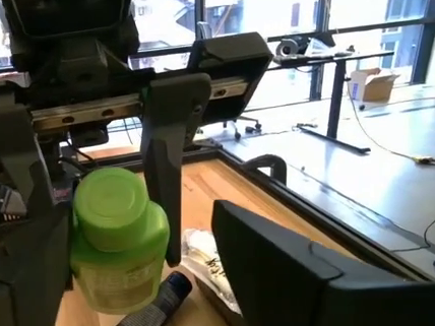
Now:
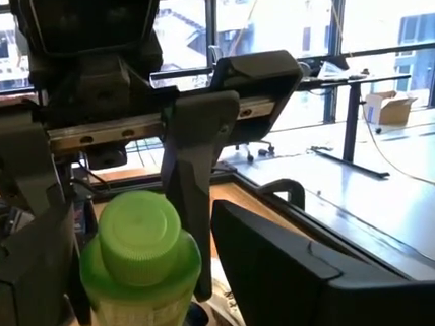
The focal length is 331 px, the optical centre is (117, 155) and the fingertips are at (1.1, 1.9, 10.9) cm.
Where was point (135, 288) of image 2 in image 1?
[109, 254]
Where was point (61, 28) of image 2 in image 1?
[41, 13]
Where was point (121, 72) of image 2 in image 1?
[99, 56]
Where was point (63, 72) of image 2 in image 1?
[44, 55]
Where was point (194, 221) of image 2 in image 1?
[166, 195]
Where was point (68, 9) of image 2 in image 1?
out of view
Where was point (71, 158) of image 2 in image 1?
[59, 137]
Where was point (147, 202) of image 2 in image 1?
[118, 177]
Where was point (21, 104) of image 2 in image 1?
[5, 86]
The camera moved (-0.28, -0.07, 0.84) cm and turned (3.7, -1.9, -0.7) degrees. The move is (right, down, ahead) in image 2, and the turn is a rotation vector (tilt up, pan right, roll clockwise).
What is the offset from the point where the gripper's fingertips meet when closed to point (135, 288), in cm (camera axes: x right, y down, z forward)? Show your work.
Same point in image 1: (109, 254)
Lens distortion: small, but the parallax is too slight for a reliable depth
Estimated depth ≈ 9.1 cm
Right of the camera = (x - centre x) * depth / focal length = (135 - 117) * 9.1 / 331 = 0.5 cm
Down from the camera = (y - centre y) * depth / focal length = (288 - 155) * 9.1 / 331 = 3.7 cm
From the fingertips = (right, down, depth) - fingertips = (0.5, 3.7, 9.1) - (1.1, 1.9, 10.9) = (-0.6, 1.8, -1.8) cm
Between the fingers? maybe
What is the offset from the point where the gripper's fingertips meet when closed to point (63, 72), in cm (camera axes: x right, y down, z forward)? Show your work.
Same point in image 1: (44, 55)
Lens distortion: small
With the camera's turn undone = (44, 55) rotated by (-3.7, 1.9, 0.7) degrees = (58, 78)
Disparity in y = 78 - 72 = 6 px, too small to triangulate
Estimated depth ≈ 15.1 cm
Right of the camera = (x - centre x) * depth / focal length = (63 - 117) * 15.1 / 331 = -2.5 cm
Down from the camera = (y - centre y) * depth / focal length = (72 - 155) * 15.1 / 331 = -3.8 cm
From the fingertips = (right, down, depth) - fingertips = (-2.5, -3.8, 15.1) - (1.1, 1.9, 10.9) = (-3.6, -5.7, 4.2) cm
Between the fingers? no
